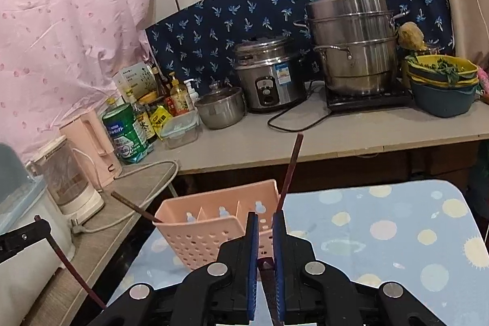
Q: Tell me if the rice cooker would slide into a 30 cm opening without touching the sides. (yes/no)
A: Yes
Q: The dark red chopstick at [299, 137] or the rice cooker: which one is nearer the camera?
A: The dark red chopstick.
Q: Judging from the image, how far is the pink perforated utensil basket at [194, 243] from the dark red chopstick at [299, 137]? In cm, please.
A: Looks like 21.7 cm.
